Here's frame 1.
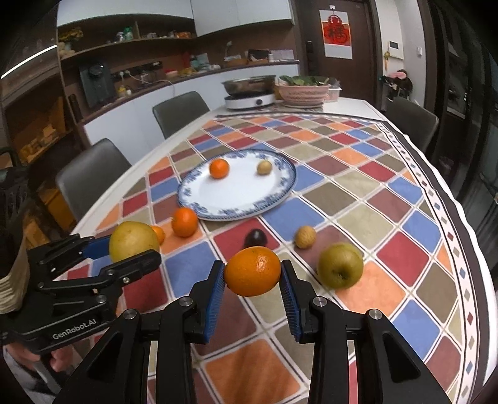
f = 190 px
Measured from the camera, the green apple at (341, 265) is 15.8 cm away.
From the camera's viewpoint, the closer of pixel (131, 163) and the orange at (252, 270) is the orange at (252, 270).
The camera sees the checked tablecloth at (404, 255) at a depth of 18.7 cm.
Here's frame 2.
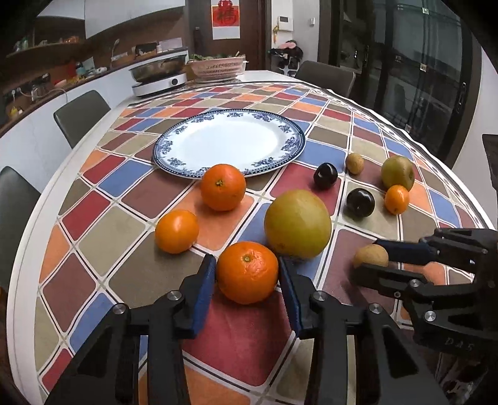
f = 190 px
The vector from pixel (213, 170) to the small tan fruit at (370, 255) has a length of 14.1 cm.
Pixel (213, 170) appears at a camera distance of 15.8 cm.
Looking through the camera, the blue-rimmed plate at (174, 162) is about 21.6 cm away.
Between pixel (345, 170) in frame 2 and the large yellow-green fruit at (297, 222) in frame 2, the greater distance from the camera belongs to pixel (345, 170) in frame 2.
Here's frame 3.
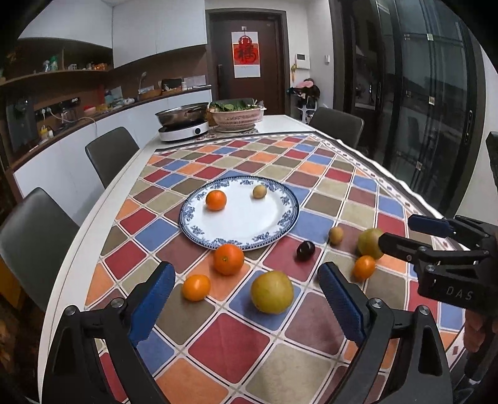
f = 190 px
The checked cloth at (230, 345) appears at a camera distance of 17.0 cm.
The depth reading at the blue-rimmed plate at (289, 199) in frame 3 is 35.6 cm.
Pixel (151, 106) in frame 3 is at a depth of 157.6 cm.
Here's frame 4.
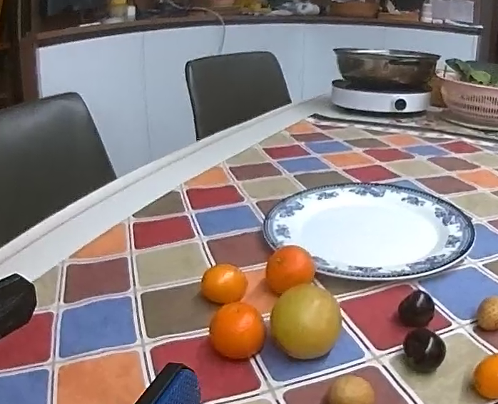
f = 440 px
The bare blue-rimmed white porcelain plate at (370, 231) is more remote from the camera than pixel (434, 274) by 8.1 cm.
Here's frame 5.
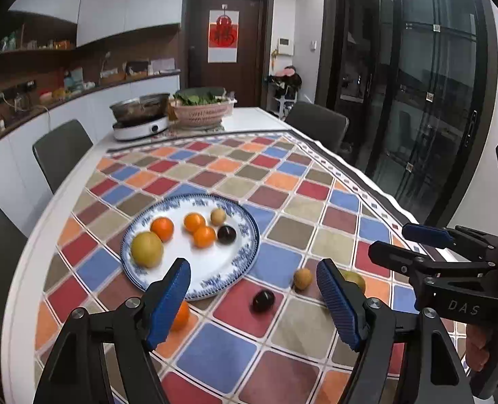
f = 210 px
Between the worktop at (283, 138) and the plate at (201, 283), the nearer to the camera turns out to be the plate.
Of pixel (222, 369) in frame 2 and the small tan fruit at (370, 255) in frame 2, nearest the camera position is pixel (222, 369) in frame 2.
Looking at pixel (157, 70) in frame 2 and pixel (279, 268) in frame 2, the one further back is pixel (157, 70) in frame 2.
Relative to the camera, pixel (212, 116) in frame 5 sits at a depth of 74.6 cm.
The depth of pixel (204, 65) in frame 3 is 165.2 cm.
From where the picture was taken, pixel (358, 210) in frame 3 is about 33.5 cm away.
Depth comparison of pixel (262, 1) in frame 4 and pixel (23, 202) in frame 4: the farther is pixel (262, 1) in frame 4.
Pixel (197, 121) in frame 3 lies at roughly 78.5 cm from the camera.
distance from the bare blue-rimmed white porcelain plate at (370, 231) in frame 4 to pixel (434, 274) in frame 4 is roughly 9.6 cm
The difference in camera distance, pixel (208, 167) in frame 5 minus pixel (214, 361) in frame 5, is 34.4 cm.
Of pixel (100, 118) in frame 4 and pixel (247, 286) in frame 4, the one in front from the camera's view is pixel (247, 286) in frame 4.
